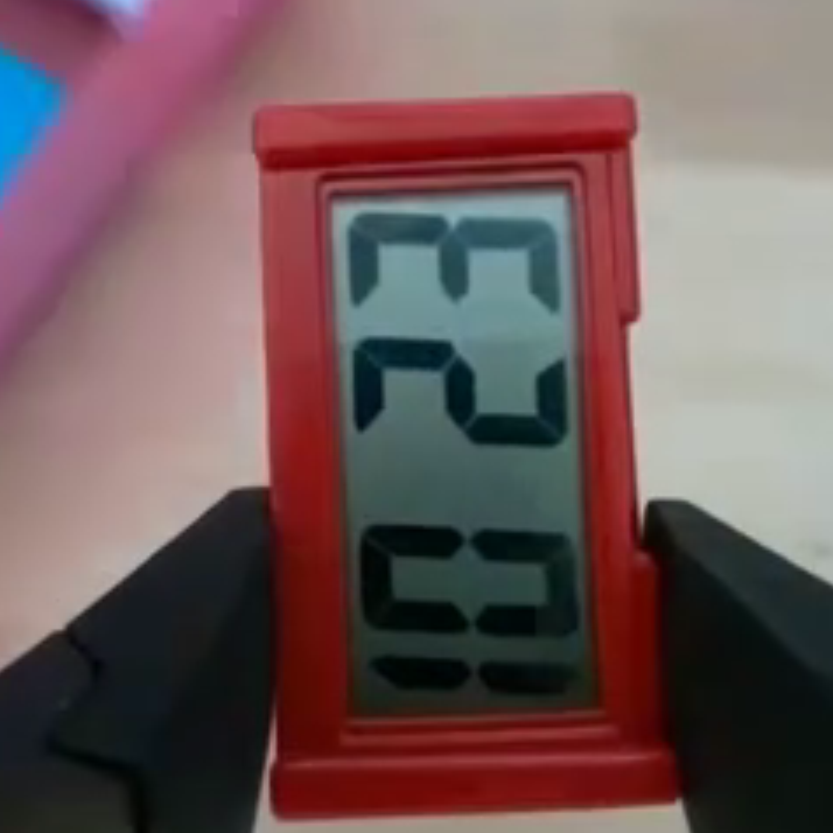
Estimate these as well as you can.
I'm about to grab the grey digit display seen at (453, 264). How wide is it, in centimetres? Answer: About 2.0cm, judging by the image.
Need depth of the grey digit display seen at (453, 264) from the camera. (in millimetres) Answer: The camera is 100mm from the grey digit display seen at (453, 264).
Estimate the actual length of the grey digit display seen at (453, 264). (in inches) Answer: I'd say 1.8in.
